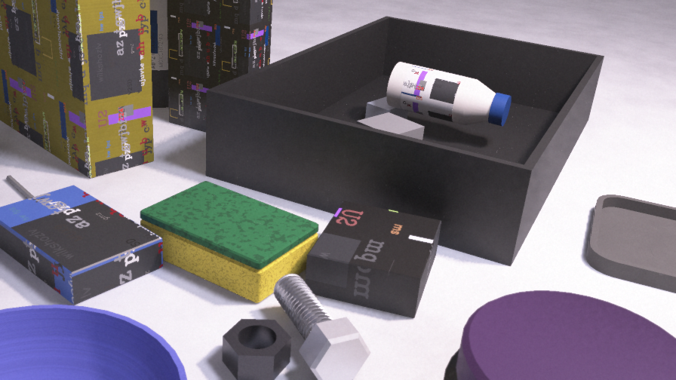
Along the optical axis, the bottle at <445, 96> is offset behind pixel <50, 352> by 33.0 cm.
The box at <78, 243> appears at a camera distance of 45.0 cm.
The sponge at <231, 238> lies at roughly 45.6 cm from the camera.
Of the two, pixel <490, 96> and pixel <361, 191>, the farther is pixel <490, 96>.
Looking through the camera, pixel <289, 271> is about 46.6 cm away.
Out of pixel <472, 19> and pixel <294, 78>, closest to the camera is pixel <294, 78>.
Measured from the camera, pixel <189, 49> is 66.9 cm away.
